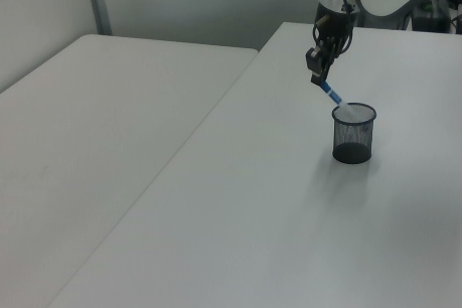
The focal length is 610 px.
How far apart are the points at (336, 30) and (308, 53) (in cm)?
6.7
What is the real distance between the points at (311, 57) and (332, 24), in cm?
7.3
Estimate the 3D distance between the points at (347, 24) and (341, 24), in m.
0.01
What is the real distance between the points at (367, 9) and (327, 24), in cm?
16.2
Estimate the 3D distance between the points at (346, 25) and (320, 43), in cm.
6.1
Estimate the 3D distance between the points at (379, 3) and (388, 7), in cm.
1.4
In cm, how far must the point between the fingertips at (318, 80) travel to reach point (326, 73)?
2.0
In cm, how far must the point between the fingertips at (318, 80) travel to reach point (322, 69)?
5.3
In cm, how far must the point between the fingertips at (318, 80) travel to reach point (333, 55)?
6.4
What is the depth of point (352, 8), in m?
1.09
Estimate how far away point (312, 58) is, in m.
1.16
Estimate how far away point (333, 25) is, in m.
1.12
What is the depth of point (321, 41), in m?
1.16
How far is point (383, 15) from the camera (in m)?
0.97
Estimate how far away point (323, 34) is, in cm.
114.3
